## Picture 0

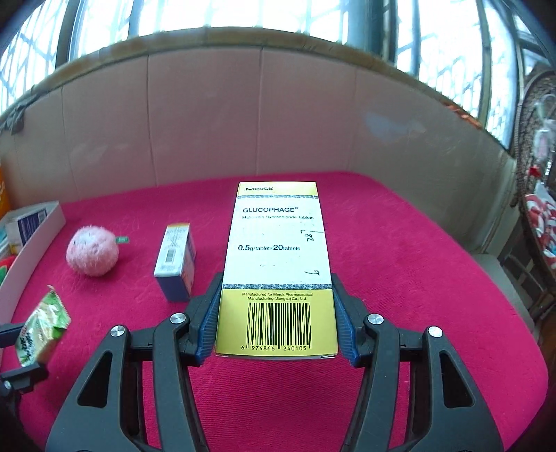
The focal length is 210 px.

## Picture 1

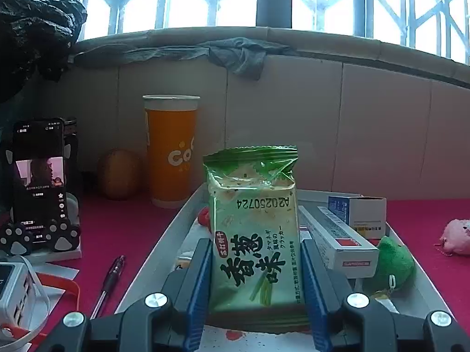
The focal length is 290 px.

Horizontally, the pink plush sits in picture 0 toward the left.
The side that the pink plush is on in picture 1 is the right.
